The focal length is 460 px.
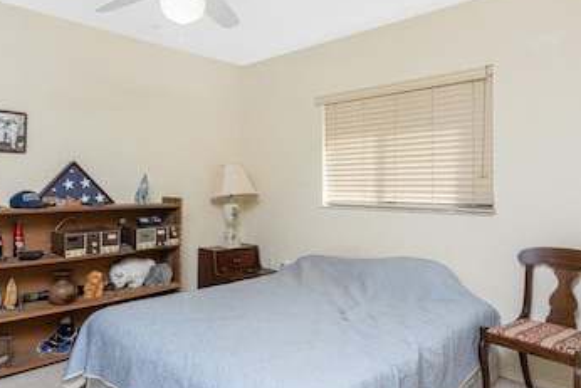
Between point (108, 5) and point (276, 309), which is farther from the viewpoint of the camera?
point (276, 309)

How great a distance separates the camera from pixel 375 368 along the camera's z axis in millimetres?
1950

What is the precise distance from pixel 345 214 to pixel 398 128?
800mm

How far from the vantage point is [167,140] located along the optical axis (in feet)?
13.0

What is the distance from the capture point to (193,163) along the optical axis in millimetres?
4195

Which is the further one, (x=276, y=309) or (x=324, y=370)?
(x=276, y=309)

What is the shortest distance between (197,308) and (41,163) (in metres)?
1.62

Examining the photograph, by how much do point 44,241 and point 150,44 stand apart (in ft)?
5.99

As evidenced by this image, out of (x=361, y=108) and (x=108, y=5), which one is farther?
(x=361, y=108)

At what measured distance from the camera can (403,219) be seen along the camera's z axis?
347cm

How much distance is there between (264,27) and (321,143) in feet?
3.51

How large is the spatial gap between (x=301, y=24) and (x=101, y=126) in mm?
1747

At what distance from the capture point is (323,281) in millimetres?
3334

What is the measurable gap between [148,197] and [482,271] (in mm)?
2545

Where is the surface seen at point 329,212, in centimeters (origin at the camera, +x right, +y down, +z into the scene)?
(31, 14, 390)

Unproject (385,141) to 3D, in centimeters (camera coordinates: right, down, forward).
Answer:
(70, -40, 358)

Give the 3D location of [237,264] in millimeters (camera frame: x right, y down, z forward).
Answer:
(-489, 617, 4099)

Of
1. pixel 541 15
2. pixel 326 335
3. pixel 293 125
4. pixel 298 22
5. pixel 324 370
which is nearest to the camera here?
pixel 324 370

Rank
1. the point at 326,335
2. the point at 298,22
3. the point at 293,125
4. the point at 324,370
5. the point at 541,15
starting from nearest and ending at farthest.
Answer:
1. the point at 324,370
2. the point at 326,335
3. the point at 541,15
4. the point at 298,22
5. the point at 293,125

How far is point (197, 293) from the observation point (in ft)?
9.70

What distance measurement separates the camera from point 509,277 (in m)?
3.03

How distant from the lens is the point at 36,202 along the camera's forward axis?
9.62 ft

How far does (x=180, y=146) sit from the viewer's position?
160 inches
